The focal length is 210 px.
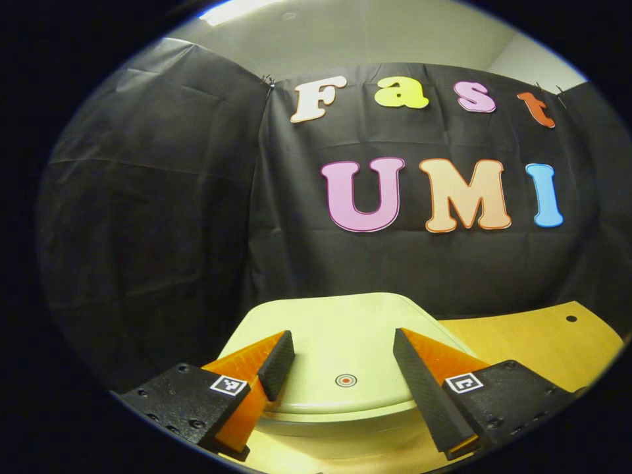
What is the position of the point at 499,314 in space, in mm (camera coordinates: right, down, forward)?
(704, 351, 521)

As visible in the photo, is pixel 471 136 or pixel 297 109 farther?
pixel 297 109

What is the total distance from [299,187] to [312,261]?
1.061ft

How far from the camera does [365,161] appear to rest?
68.3 cm

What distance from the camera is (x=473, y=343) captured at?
36.9 centimetres

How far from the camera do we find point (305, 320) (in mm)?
200

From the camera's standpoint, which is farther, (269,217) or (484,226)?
(269,217)

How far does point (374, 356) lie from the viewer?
0.132 metres

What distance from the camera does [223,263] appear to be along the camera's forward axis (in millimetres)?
722

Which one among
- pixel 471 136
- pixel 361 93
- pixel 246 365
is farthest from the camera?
pixel 361 93

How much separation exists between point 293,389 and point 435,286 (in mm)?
691

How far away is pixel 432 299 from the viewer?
25.11 inches

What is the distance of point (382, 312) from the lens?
7.84 inches

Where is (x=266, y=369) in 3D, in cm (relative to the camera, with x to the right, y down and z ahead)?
(-2.9, 7.8, 8.6)

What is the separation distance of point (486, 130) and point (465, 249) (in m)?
0.558

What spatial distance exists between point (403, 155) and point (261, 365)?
0.756m

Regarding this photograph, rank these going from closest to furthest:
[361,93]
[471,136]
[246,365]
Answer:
[246,365] < [471,136] < [361,93]

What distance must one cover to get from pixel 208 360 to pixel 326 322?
0.707 meters

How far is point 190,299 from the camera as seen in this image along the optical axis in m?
0.563

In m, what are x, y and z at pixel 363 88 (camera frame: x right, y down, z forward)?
(0.168, -0.720, 0.652)

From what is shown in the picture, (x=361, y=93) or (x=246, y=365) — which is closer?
(x=246, y=365)

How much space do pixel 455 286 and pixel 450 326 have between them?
0.182 m

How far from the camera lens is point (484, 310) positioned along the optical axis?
0.557 m
